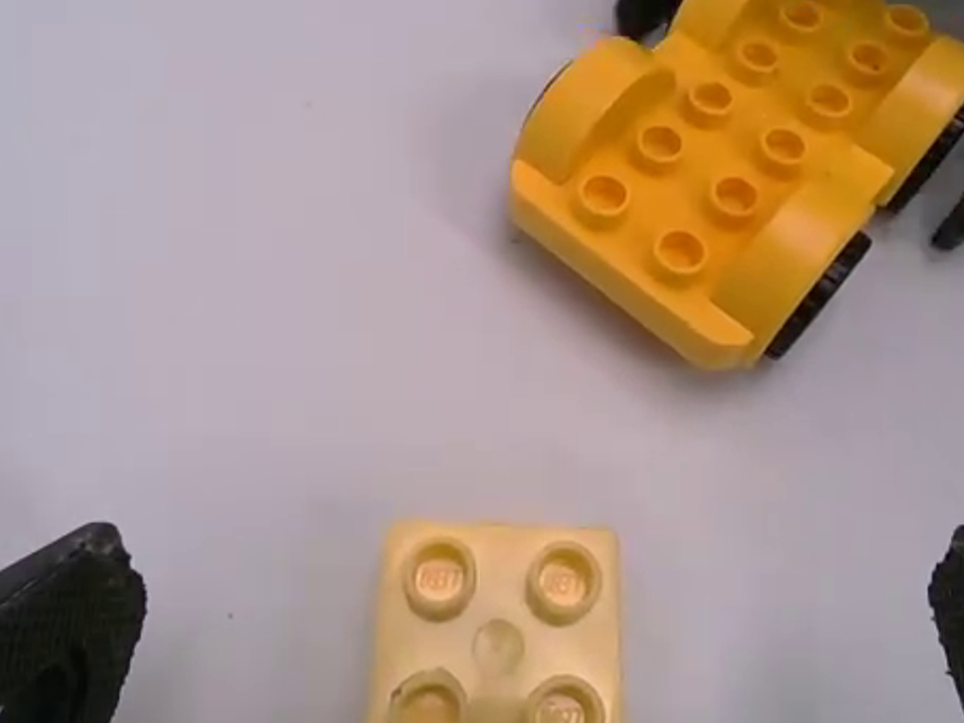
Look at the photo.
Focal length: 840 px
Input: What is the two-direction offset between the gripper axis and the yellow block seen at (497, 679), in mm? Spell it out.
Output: left four millimetres, down eighteen millimetres
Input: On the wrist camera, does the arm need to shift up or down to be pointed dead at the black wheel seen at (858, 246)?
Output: up
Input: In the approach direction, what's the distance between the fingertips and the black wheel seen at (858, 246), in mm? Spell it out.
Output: fifty-five millimetres
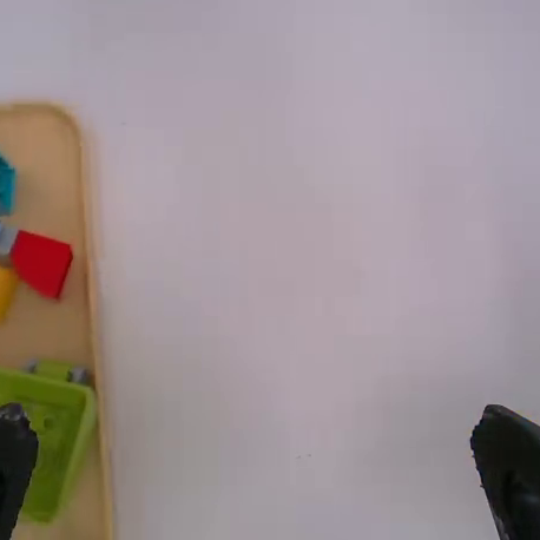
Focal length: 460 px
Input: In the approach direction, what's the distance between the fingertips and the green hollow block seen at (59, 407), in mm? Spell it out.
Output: one hundred eighteen millimetres
